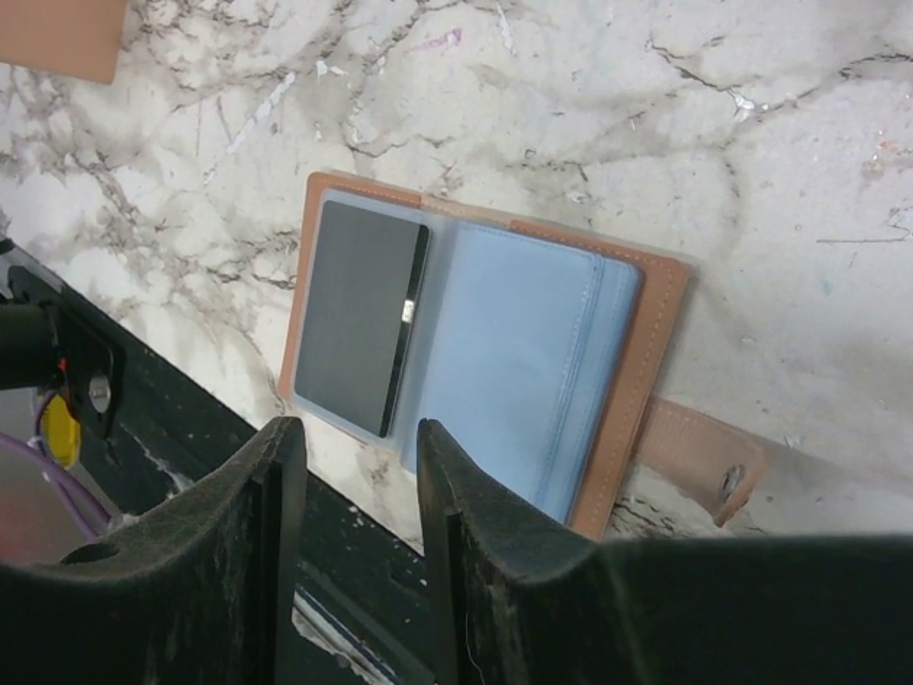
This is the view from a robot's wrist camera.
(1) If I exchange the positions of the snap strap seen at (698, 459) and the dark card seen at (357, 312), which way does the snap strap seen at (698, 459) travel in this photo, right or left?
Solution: left
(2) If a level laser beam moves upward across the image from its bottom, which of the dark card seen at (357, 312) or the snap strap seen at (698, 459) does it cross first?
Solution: the snap strap
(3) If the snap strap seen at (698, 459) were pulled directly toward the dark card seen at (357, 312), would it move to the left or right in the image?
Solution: left
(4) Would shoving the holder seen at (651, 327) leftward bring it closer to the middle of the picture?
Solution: yes
